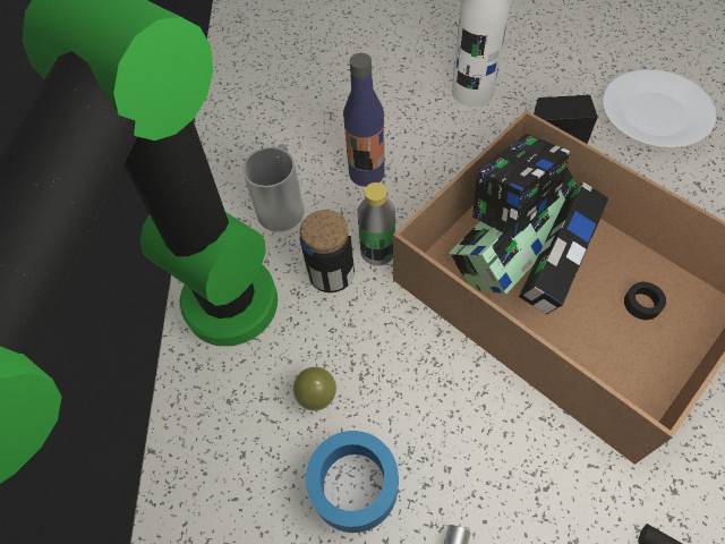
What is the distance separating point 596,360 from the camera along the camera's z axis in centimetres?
82.4

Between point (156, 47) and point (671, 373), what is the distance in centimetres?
73.3

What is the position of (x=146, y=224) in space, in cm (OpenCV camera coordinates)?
(-26.0, -5.7, 73.3)

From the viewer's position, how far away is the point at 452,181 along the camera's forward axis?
2.769 feet

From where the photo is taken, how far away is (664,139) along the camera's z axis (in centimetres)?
100.9

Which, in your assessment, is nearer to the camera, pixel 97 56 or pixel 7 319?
pixel 7 319

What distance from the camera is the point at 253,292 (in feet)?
2.819

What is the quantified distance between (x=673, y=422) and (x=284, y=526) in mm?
467

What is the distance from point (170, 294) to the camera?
2.986ft

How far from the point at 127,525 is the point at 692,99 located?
4.896 feet

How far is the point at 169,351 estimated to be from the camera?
33.92 inches

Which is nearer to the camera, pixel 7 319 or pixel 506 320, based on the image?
pixel 7 319

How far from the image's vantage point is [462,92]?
106.3 centimetres

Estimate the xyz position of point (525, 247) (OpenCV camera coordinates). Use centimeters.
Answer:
(22.4, -3.4, 83.8)

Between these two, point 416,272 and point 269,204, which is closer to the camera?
point 416,272

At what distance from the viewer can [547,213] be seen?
856 millimetres

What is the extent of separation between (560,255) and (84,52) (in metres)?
0.584
